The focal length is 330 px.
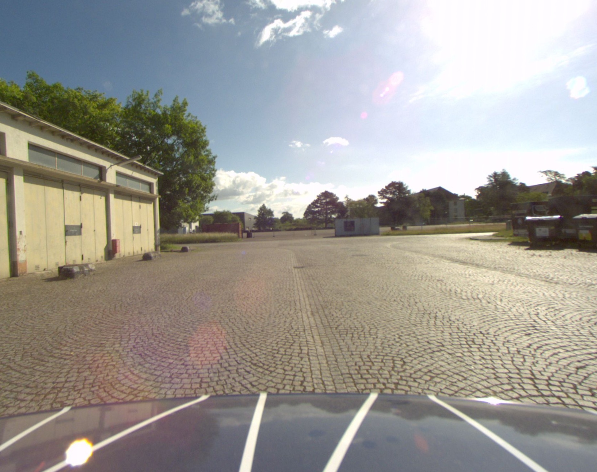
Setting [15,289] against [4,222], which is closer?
[15,289]

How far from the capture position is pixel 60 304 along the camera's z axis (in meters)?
6.99

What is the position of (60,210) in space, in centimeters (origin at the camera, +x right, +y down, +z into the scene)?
(-981, -103, 1239)

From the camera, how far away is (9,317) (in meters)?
5.92

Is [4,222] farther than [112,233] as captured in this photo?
No

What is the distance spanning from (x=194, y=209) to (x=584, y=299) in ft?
77.7

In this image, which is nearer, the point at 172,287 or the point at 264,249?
the point at 172,287

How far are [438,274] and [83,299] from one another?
1000cm

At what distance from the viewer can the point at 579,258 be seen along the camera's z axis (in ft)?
43.6

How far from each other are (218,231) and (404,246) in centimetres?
3516

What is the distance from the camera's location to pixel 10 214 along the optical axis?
32.6 ft

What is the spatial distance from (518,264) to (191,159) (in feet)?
71.1

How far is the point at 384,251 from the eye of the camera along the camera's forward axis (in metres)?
19.8

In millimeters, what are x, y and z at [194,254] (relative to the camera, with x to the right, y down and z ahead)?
(-6671, 1173, 19891)

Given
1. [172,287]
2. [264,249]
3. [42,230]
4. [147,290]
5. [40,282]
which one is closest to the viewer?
[147,290]

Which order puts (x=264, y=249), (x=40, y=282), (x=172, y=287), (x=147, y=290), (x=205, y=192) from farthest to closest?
1. (x=205, y=192)
2. (x=264, y=249)
3. (x=40, y=282)
4. (x=172, y=287)
5. (x=147, y=290)

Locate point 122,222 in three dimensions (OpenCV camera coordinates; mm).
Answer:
(-9949, -734, 17373)

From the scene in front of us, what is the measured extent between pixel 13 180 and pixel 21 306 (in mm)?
5732

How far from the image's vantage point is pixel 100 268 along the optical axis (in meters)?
13.4

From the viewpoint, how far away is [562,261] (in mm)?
12679

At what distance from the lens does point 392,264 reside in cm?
1308

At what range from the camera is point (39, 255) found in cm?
1121

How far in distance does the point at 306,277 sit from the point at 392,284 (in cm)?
292
